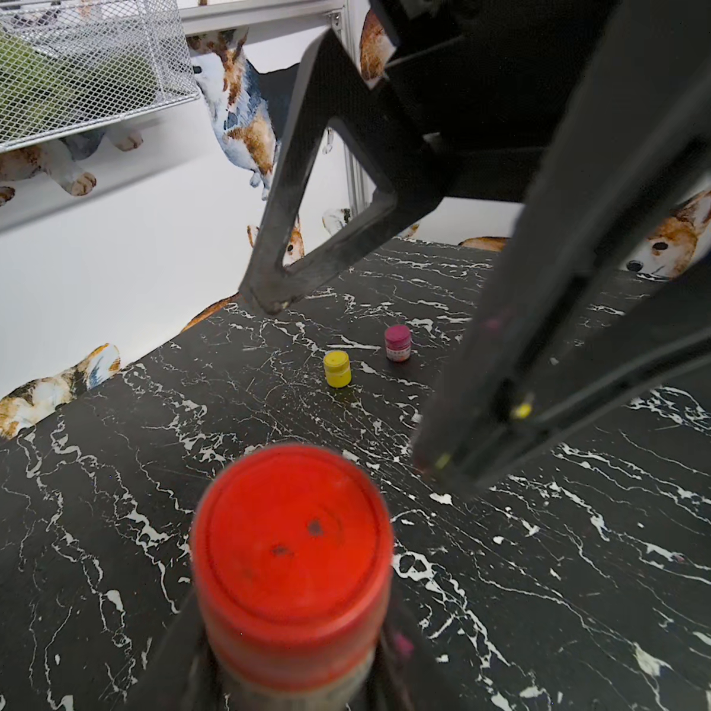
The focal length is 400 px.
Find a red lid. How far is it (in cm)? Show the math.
Pixel: (291, 537)
Endpoints: (194, 576), (391, 557)
Size in the image = √((391 - 194)² + (576 - 557)²) = 198 px
Real size ≈ 2.8 cm
Distance = focal length · real size / size in the image = 400 · 2.8 / 198 = 5.7 cm
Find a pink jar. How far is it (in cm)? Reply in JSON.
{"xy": [397, 336], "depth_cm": 52.5}
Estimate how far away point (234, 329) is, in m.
0.685
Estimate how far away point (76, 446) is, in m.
0.521
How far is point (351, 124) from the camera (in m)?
0.129
